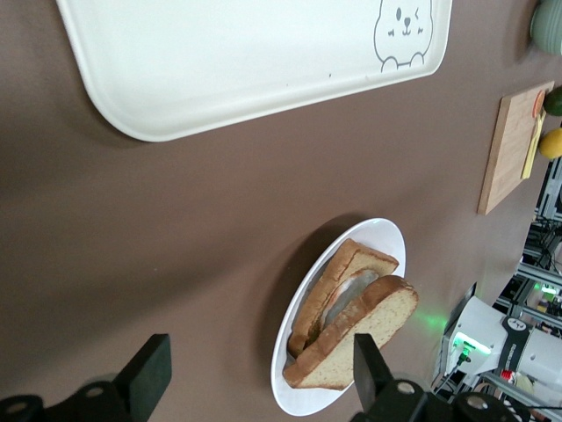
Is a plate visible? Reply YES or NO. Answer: YES
